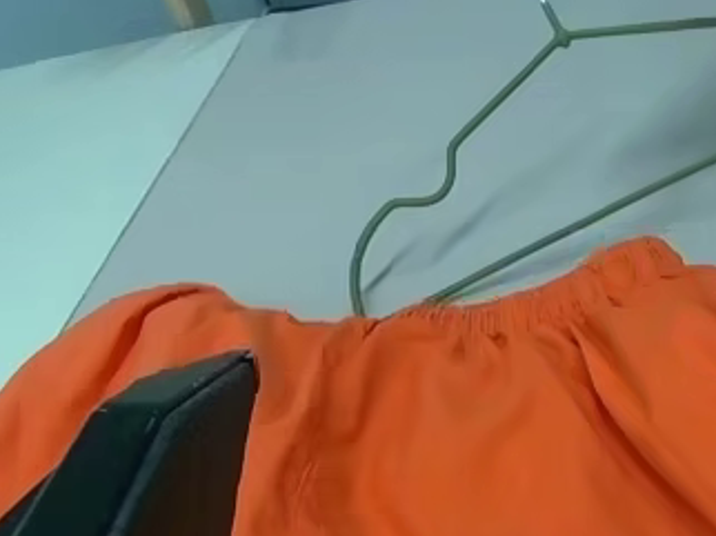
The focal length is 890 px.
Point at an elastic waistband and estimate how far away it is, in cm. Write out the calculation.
Position in the image: (623, 268)
Edge pixels: (445, 328), (679, 256)
Apparent span = sqrt((679 - 445)^2 + (328 - 256)^2) = 245 px
True span: about 10.0 cm
Depth = focal length * true span / apparent span = 890 * 10.0 / 245 = 36.3 cm
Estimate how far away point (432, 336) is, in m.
0.365
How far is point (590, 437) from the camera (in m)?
0.305
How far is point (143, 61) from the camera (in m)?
0.803
